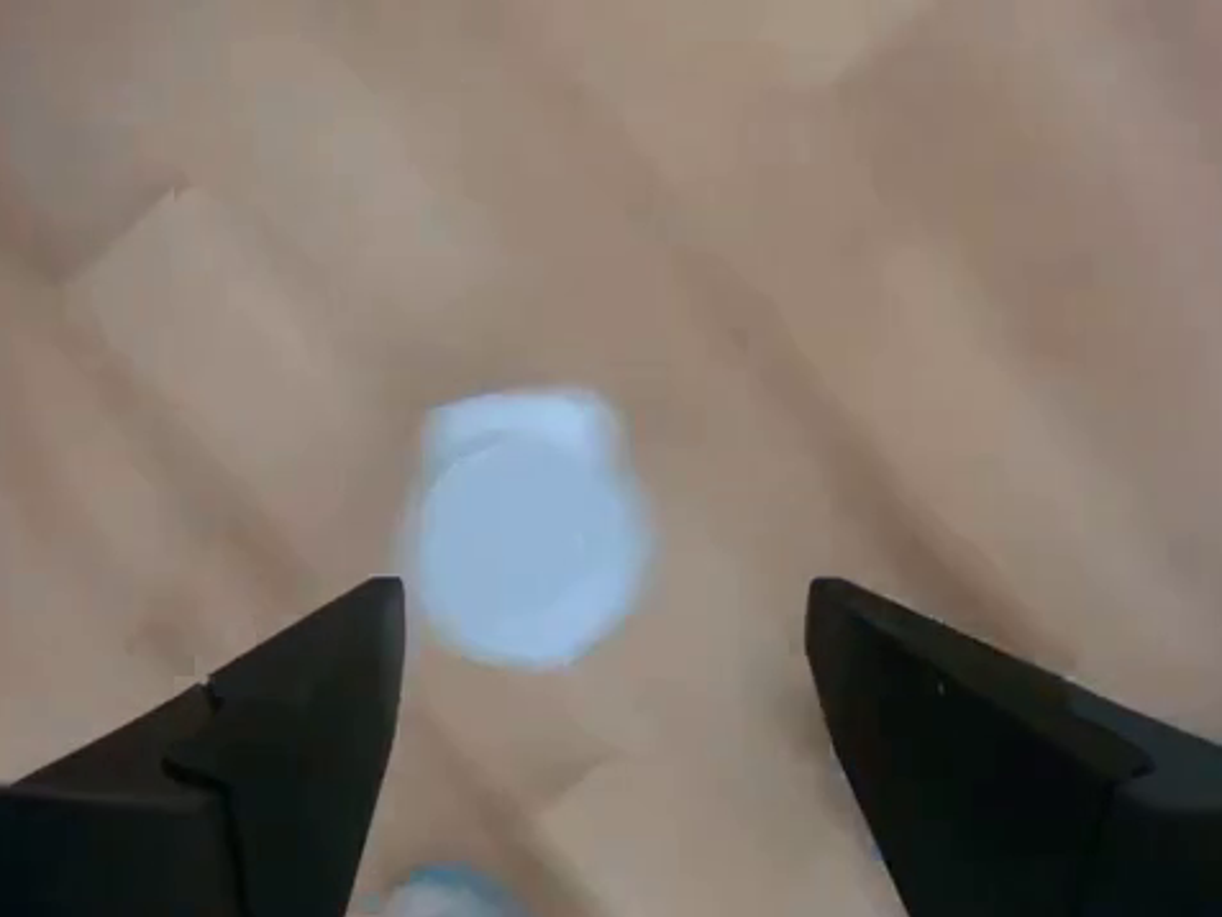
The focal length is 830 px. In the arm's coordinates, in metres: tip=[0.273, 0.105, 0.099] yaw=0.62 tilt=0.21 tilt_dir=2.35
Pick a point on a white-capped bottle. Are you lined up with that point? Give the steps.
White-capped bottle: at (523, 523)
Spot straight below the gripper: (605, 550)
Error right in the picture ≈ -0.014 m
Error up in the picture ≈ 0.005 m
Picture right, in the arm's axes = (cos(yaw), sin(yaw)) = (cos(0.62), sin(0.62)) = (0.814, 0.581)
Picture up, in the arm's axes = (-sin(yaw), cos(yaw)) = (-0.581, 0.814)
Move = error right × picture right + error up × picture up = -0.014 × (0.814, 0.581) + 0.005 × (-0.581, 0.814) = (-0.014, -0.004) m
Goal = tip + move = (0.273, 0.105) + (-0.014, -0.004) = (0.259, 0.101) m
Length of the move = √((-0.014)² + (-0.004)²) = 0.015 m
Lined up (within 0.02 m)? 0.015 < 0.02, so yes
